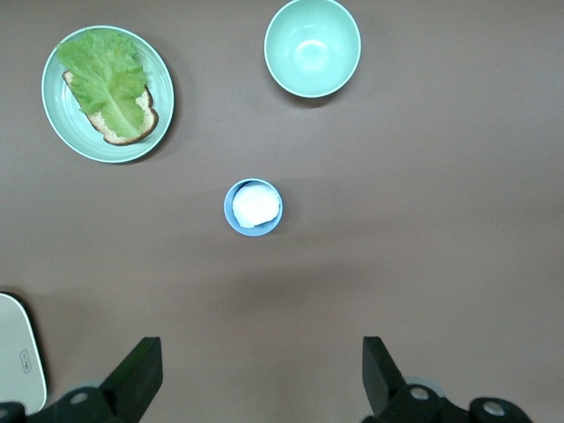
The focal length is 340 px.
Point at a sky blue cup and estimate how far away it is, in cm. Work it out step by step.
Position in the image: (267, 226)
Opposite edges: (253, 178), (253, 236)
Size in pixels = 236 − 178 = 58 px
True size ≈ 9.0 cm
Distance from the camera = focal length × true size ÷ size in pixels = 340 × 9.0 ÷ 58 = 52.8 cm
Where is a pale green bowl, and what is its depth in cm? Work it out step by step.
Position in the image: (312, 40)
Opposite edges: (264, 48), (360, 48)
Size in pixels = 360 − 264 = 96 px
True size ≈ 13.6 cm
Distance from the camera = focal length × true size ÷ size in pixels = 340 × 13.6 ÷ 96 = 48.2 cm
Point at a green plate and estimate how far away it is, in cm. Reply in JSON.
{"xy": [71, 125], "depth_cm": 53.0}
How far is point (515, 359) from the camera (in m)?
0.608
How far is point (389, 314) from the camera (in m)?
0.594
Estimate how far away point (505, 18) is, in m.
0.515
